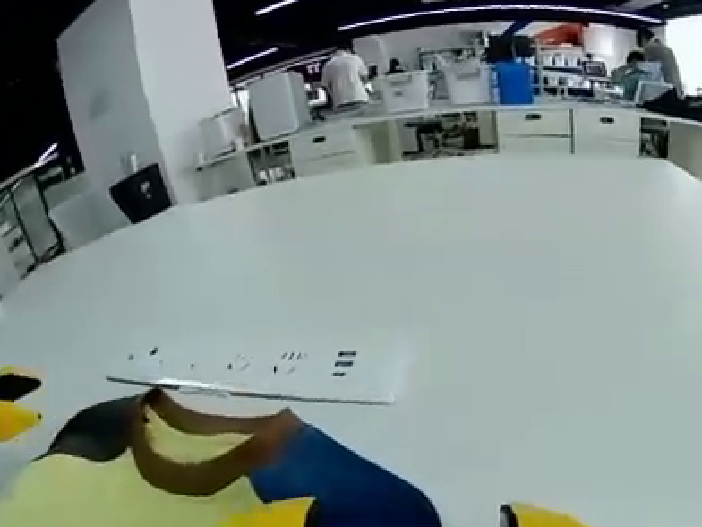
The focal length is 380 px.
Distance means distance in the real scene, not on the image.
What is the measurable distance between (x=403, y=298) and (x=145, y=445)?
226 mm

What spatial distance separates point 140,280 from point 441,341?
1.622 ft

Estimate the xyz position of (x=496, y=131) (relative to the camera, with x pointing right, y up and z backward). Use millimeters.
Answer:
(716, 704, -1760)

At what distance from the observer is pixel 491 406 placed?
0.601ft

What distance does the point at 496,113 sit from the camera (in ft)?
5.587

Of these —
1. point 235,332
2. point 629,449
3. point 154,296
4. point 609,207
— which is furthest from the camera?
point 154,296

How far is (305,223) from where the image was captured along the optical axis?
53.7cm

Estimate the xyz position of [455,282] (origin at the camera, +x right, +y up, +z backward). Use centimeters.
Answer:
(8.7, -1.5, -30.5)

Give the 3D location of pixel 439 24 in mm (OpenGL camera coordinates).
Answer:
(1244, 3995, -5177)

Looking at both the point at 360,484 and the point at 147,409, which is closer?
the point at 360,484

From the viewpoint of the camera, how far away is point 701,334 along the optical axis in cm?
17.5

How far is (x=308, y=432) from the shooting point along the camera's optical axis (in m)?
0.190

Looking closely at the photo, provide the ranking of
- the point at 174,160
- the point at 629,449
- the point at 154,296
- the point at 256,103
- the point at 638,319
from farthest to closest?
1. the point at 174,160
2. the point at 256,103
3. the point at 154,296
4. the point at 638,319
5. the point at 629,449

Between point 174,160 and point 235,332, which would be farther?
point 174,160

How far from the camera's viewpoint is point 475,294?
11.08 inches

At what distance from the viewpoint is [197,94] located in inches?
101.41

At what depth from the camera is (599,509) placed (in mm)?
111

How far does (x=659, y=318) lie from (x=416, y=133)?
4162 mm

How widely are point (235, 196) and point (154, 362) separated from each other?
0.618 m

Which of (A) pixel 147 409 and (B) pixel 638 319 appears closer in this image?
(B) pixel 638 319

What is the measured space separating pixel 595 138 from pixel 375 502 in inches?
79.89

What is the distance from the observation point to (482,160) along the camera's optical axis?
26.28 inches

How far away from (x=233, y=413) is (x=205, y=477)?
0.056 meters
